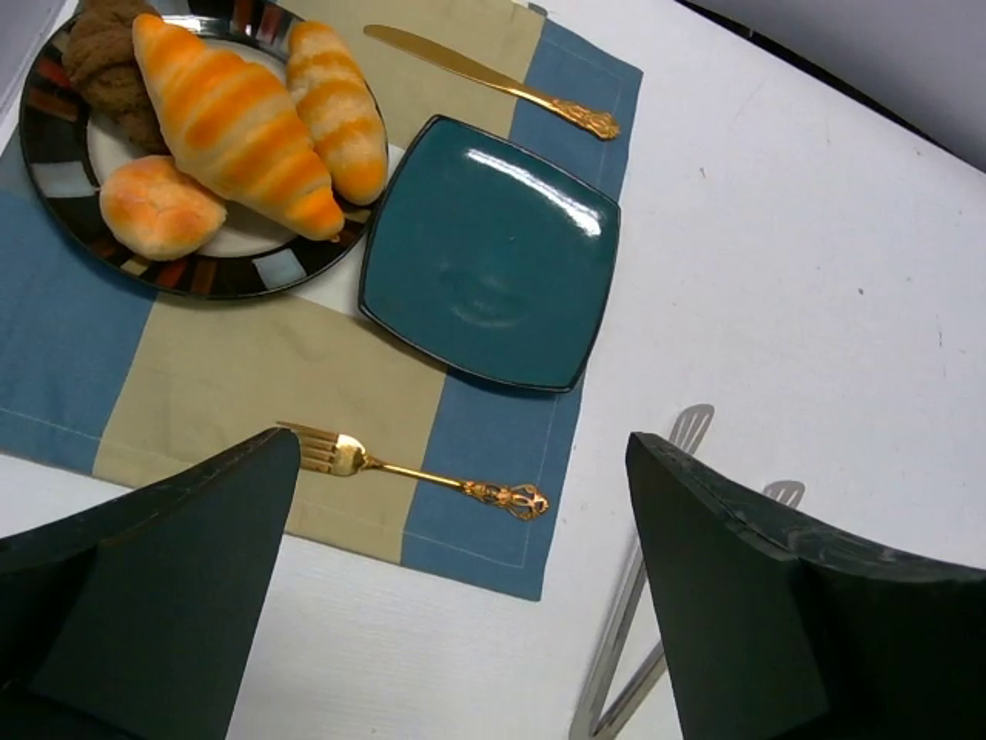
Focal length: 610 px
Q1. Would the gripper still be short of the teal plate at pixel (490, 247) after advancing 0.16 m in the direction it points? (yes/no)
A1. yes

Q2. left/right distance from the fingertips to the bread at pixel (234, 131)
A2. left: 0.136 m

Q3. By how much should the gripper move forward to bring its tips level with the gold fork?
A3. 0.134 m

Q4. Is the target, the dark patterned plate at pixel (73, 147), left or right of where the fingers are?
A4. left

Q5. how far left-right is the gold fork relative to the hand
A5. left: 0.097 m

Q6. Give the horizontal offset in the image from the fingertips to the teal plate at pixel (490, 247).
A6. right: 0.010 m

Q7. Is the gripper going to be short of the dark patterned plate at pixel (73, 147) even after moving 0.4 m in the direction it points? (yes/no)
A7. no

